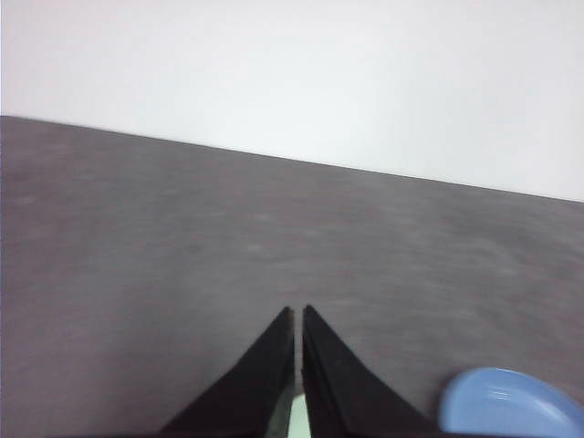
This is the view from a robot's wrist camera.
What's the front-to-back distance from the spot at pixel (437, 77) to the spot at pixel (468, 166), relative to the camera? [centimeters] 14.1 cm
The blue plate near (510, 406) is further than the spot at pixel (205, 397) by how much? [centimeters] 37.3 cm
Depth to the spot at pixel (43, 118), please. [centimeters] 67.4 cm
Estimate depth: the spot at pixel (541, 312). [centimeters] 61.0 cm
From this vantage point, how far off is the spot at pixel (70, 130)? [centimeters] 67.3 cm
Guess how far the spot at pixel (192, 22) is from the lens. [centimeters] 62.6 cm
How far off is the blue plate near (510, 406) from the spot at pixel (70, 130)? [centimeters] 72.5 cm
